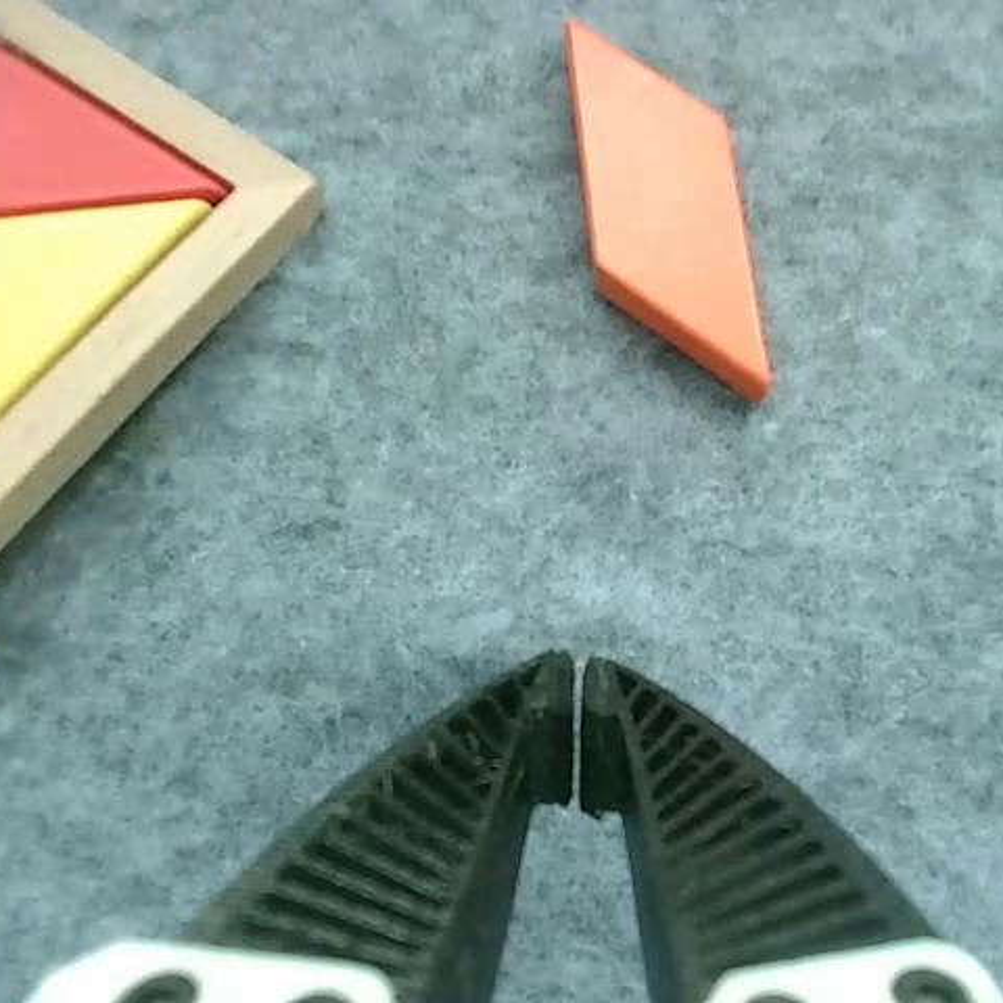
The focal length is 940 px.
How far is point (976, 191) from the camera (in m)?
0.17
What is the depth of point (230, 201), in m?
0.16
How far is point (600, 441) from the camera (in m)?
0.15
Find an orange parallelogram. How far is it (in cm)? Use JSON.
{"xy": [663, 199], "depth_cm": 15.5}
